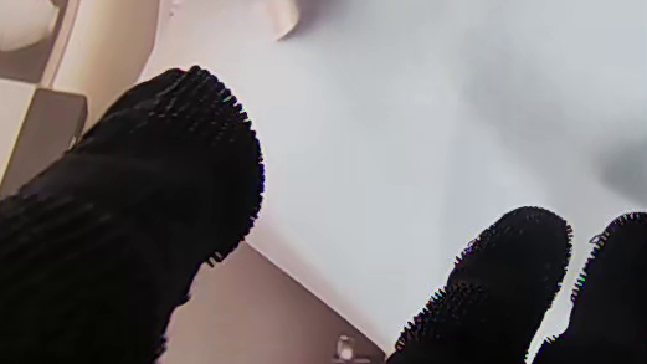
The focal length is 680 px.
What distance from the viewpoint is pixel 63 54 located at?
769mm

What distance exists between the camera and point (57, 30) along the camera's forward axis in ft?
2.542

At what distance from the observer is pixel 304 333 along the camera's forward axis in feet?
2.279

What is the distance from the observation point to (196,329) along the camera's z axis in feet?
2.233
